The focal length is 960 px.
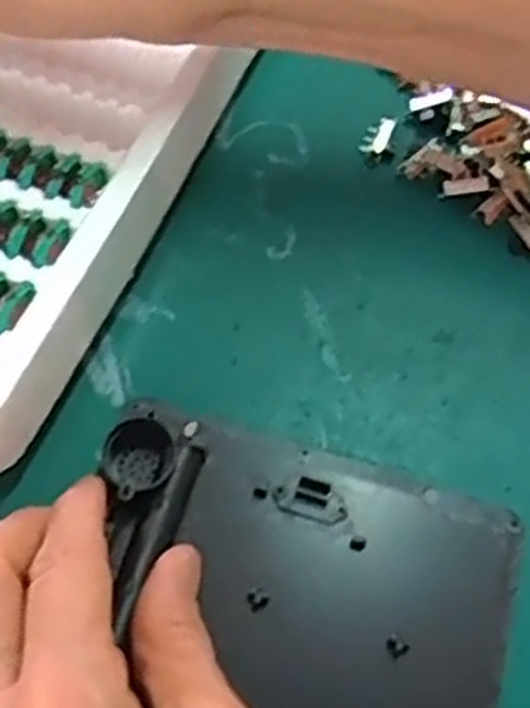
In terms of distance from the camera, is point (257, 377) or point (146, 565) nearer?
point (146, 565)

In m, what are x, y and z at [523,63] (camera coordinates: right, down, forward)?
(0.082, -0.092, 0.293)

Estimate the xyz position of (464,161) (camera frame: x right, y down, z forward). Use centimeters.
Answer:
(7.6, -7.3, 35.9)

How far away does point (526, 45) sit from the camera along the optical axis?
287mm

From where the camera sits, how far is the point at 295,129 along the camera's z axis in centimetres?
37.5

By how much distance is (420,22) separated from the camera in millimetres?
288

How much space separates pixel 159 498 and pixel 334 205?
0.423 feet

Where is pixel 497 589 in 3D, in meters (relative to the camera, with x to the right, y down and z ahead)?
(0.070, 0.070, 0.303)

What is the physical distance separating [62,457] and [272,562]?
0.245 feet

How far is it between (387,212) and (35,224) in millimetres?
130

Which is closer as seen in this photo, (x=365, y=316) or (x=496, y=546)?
(x=496, y=546)

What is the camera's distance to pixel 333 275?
0.351m

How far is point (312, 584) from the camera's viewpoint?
305 mm

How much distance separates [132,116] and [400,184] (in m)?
0.105

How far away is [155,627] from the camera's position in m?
0.278

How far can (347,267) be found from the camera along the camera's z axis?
1.153ft

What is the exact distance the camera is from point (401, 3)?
0.933 feet

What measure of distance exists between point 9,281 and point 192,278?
0.069m

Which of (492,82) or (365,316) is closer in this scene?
(492,82)

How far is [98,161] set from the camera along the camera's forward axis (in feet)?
1.077

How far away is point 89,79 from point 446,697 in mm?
235
